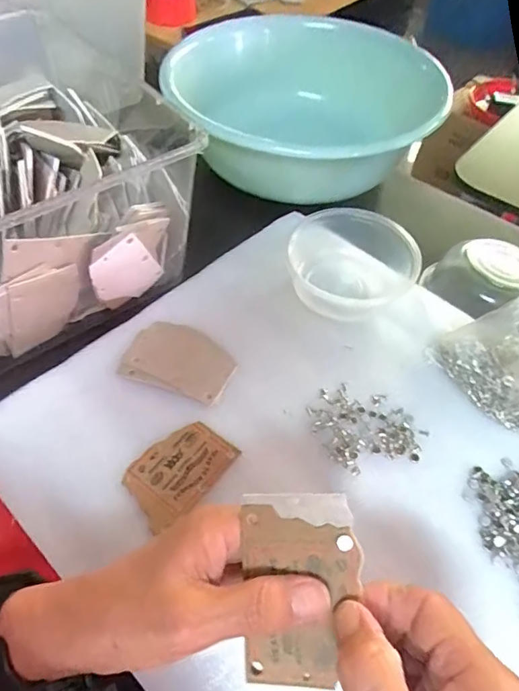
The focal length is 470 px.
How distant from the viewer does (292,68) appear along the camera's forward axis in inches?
23.43

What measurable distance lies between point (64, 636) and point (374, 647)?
13.3 centimetres

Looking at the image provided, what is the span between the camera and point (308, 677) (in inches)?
8.38

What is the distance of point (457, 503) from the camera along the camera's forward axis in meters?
0.325

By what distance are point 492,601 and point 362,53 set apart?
0.560 m

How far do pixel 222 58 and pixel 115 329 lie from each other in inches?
14.80

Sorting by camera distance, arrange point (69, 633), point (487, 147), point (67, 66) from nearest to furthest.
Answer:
point (69, 633), point (67, 66), point (487, 147)

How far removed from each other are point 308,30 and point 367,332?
0.403 m

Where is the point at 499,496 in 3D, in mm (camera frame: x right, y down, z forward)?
(163, 103, 323)

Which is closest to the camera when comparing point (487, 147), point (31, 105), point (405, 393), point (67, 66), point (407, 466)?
point (407, 466)

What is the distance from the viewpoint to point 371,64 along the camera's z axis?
550mm

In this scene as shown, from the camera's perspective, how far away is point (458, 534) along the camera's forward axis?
312 millimetres

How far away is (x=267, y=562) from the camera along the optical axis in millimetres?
224

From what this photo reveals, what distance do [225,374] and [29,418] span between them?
0.492 feet

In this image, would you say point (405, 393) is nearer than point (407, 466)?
No

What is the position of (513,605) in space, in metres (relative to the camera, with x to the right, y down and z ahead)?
(0.155, 0.158, 0.287)

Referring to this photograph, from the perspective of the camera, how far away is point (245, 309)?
407 millimetres

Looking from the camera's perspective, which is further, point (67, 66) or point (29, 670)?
point (67, 66)

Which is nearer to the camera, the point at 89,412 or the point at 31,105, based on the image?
the point at 89,412

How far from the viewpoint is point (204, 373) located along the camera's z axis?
1.201 feet

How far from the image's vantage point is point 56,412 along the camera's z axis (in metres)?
0.354

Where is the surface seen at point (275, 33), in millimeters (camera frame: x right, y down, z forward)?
(19, -372, 572)

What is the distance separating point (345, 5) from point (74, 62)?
28.91 inches
